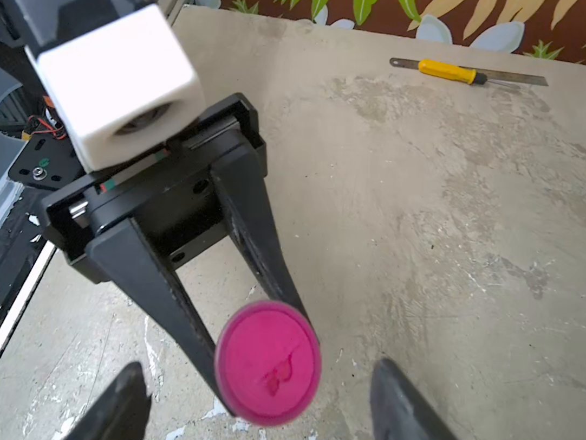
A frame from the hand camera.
The forward distance from the fingertips along the approach axis to the pink lid at pixel (267,348) is 16mm.
Taken left-right from the claw, the pink lid at pixel (267,348) is located 3mm right.
